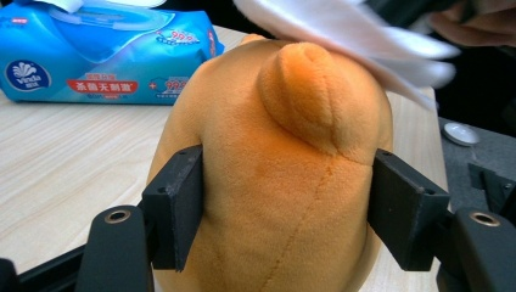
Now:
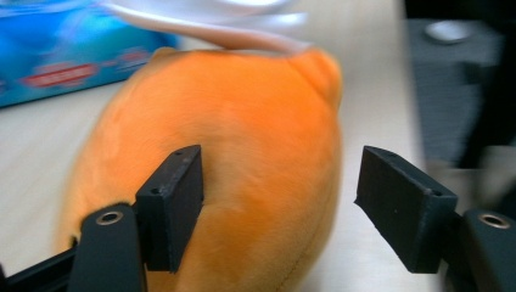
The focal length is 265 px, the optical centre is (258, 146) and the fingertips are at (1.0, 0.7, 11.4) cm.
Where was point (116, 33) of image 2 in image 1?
[168, 60]
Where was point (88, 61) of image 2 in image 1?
[132, 79]
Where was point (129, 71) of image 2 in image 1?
[167, 97]
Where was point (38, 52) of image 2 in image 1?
[89, 60]
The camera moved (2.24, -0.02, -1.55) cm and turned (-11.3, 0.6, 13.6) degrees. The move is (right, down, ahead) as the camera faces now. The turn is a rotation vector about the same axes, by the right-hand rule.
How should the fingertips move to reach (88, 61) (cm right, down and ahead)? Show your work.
Same point in image 1: (132, 79)
Lens distortion: small, but the point shifts too little to triangulate reliably
Estimated depth ≈ 24.3 cm
Right of the camera ≈ -15.7 cm
Down from the camera ≈ -7.9 cm
Offset = (right, down, depth) - fingertips = (-15.7, -7.9, 24.3) - (1.0, 0.7, 11.4) = (-16.7, -8.6, 12.9) cm
Is that point where the fingertips would close? no
